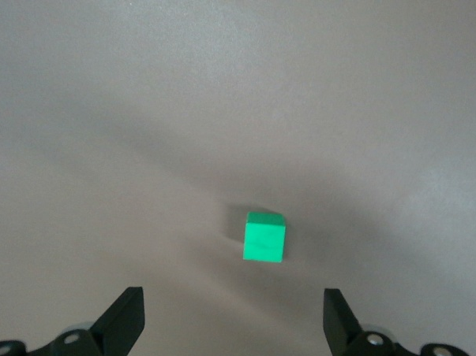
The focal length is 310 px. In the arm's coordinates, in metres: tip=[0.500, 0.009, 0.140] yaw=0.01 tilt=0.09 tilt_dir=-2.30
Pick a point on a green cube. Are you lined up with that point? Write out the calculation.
Green cube: pixel (264, 238)
Spot straight below the gripper: (247, 249)
Offset right in the image ≈ 0.014 m
Offset up in the image ≈ 0.010 m
Image right, in the arm's axes = (cos(yaw), sin(yaw)) = (cos(0.01), sin(0.01)) = (1.000, 0.010)
Image up, in the arm's axes = (-sin(yaw), cos(yaw)) = (-0.010, 1.000)
Move = offset right · image right + offset up · image up = 0.014 · (1.000, 0.010) + 0.010 · (-0.010, 1.000) = (0.014, 0.010) m
Goal = tip + move = (0.500, 0.009) + (0.014, 0.010) = (0.514, 0.019) m
Length of the move = √(0.014² + 0.010²) = 0.017 m
Lined up (within 0.02 m)? 0.017 < 0.02, so yes
